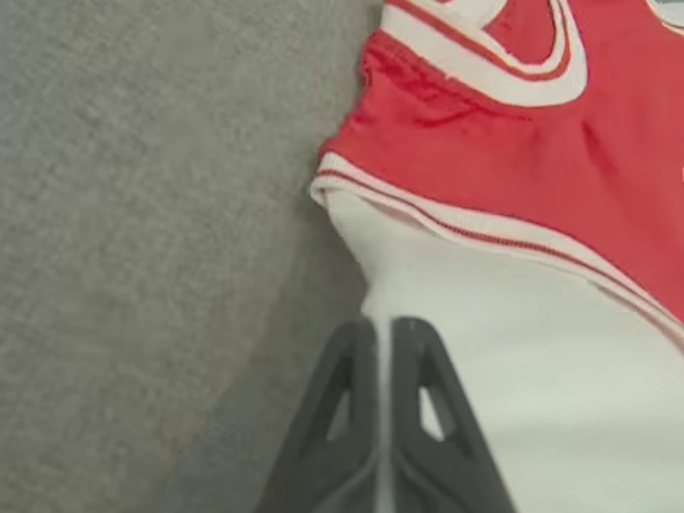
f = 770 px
How far away from the viewer does point (71, 405) sit?
[a] 0.246 m
[b] 0.146 m
b
I need to know if point (446, 116) is closer than 0.3 m to the camera.
[a] Yes
[b] No
a
Point (60, 422) — depth?
[a] 0.466 m
[b] 0.144 m
[c] 0.259 m
[d] 0.838 m
b
Find the distance between point (432, 110) and the camera.
[a] 0.231 m
[b] 0.141 m
[c] 0.620 m
[d] 0.379 m
a
For this image, determine the depth of point (600, 231).
[a] 0.240 m
[b] 0.427 m
[c] 0.758 m
a
Answer this for the image: point (546, 87) closer to the camera than point (50, 281)?
[a] Yes
[b] No
b
